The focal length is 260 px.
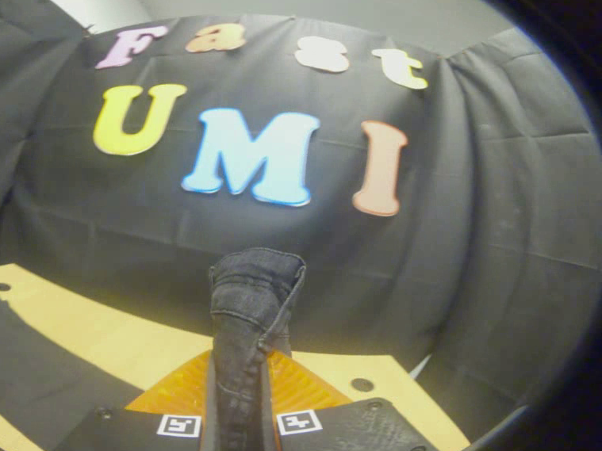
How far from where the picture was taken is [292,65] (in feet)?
2.352

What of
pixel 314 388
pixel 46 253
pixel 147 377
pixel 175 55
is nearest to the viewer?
pixel 314 388

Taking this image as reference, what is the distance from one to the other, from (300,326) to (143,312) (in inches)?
18.03

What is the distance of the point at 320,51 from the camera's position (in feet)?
2.418

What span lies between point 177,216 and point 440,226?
78.2 cm

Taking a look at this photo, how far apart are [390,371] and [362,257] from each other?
1.155 ft

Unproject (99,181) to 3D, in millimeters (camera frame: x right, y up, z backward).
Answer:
(-618, 170, -599)

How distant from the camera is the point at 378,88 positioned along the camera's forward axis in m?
0.740

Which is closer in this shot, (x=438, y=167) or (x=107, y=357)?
(x=107, y=357)

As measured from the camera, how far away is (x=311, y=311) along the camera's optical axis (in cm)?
66.7

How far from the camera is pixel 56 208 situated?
56.1cm

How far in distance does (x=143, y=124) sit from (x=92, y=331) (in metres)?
0.711

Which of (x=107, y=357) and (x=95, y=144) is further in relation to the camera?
(x=95, y=144)

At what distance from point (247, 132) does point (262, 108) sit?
11.0 cm

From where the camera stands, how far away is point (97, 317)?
0.390 metres

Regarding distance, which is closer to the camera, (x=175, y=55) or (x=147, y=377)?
(x=147, y=377)

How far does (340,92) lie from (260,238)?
0.588 m

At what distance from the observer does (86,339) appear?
11.71 inches

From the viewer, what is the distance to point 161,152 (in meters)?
0.639

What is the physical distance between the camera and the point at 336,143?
69.9 cm

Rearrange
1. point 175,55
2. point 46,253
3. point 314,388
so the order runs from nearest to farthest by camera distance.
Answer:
point 314,388 → point 46,253 → point 175,55

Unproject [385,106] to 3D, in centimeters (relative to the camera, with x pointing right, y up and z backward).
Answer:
(30.9, 43.8, -73.4)

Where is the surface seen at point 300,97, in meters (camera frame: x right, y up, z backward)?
(0.022, 0.448, -0.704)
